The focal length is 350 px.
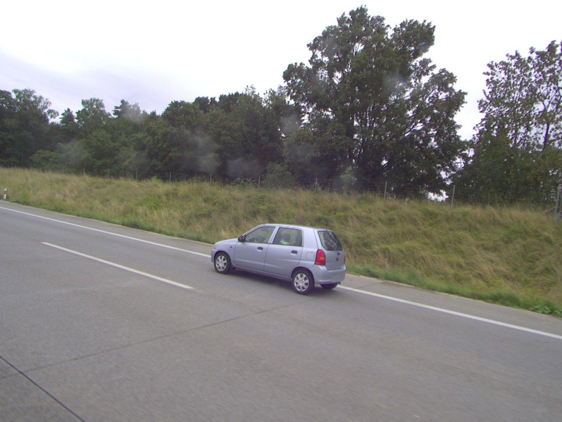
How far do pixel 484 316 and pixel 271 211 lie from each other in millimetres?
15234

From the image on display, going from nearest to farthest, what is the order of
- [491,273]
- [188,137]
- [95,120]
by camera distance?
1. [491,273]
2. [188,137]
3. [95,120]

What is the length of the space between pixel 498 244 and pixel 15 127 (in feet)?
322

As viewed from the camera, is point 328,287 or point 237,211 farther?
point 237,211

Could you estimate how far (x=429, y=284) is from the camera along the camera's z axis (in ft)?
37.3

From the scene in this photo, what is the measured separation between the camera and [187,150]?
40291mm

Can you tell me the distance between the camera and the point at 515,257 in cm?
1413

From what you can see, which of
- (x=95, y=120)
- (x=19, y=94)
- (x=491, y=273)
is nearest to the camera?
(x=491, y=273)

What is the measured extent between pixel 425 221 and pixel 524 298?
7.69 metres

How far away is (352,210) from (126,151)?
130 feet

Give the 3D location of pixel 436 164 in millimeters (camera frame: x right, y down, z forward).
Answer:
(13211, -3802, 28978)

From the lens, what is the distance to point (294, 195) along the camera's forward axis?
23.7 meters

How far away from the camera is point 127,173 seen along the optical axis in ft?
145

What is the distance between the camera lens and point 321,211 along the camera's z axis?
20.6m

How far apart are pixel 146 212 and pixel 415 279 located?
20.6m

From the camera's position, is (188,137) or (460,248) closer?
(460,248)

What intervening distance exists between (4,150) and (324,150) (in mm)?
87412

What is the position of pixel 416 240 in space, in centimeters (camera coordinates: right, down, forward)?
(667, 141, 1676)

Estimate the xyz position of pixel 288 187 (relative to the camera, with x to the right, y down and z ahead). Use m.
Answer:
(0.69, -1.91, 29.87)

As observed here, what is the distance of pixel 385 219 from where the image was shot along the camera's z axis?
18.5m

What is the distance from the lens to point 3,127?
82997 millimetres

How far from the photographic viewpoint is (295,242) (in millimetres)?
8429
